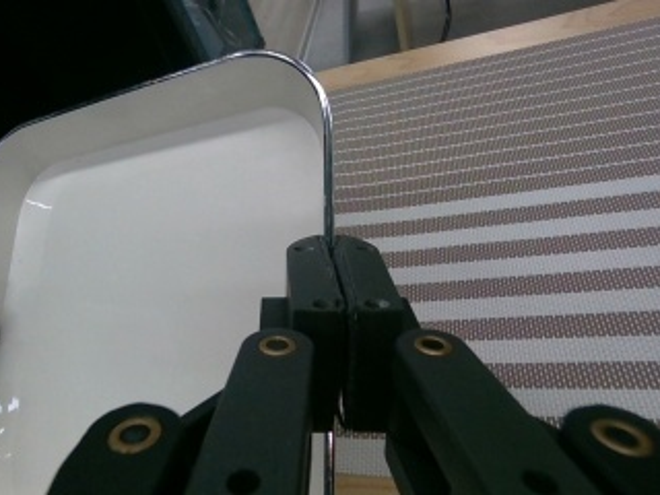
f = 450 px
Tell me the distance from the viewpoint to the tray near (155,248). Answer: Somewhere near 162 mm.
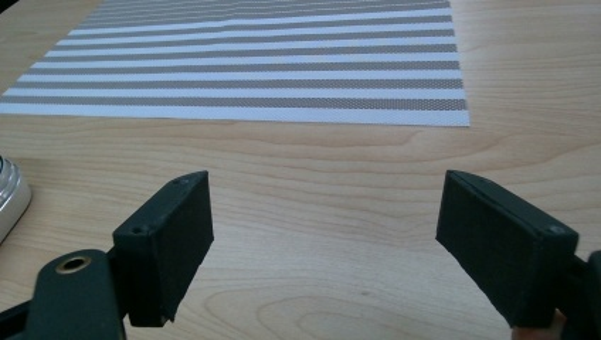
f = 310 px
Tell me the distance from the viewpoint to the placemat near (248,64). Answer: Somewhere near 282 mm.
